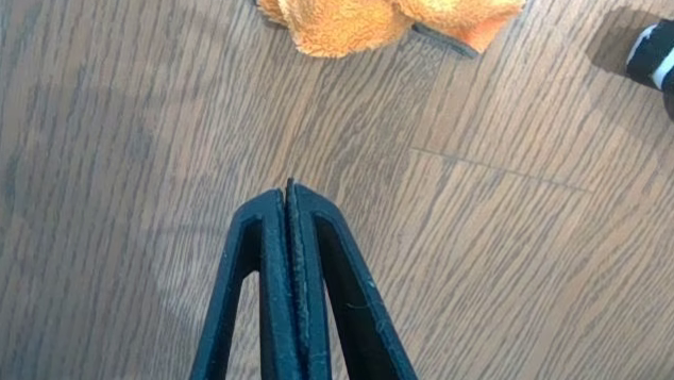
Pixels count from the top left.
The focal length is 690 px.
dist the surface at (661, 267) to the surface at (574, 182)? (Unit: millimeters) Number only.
97
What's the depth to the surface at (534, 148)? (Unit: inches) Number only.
17.9
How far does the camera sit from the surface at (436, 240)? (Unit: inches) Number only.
18.4
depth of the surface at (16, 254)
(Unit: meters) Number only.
0.426
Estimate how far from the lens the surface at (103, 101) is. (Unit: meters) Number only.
0.398
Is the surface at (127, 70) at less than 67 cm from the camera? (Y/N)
Y.
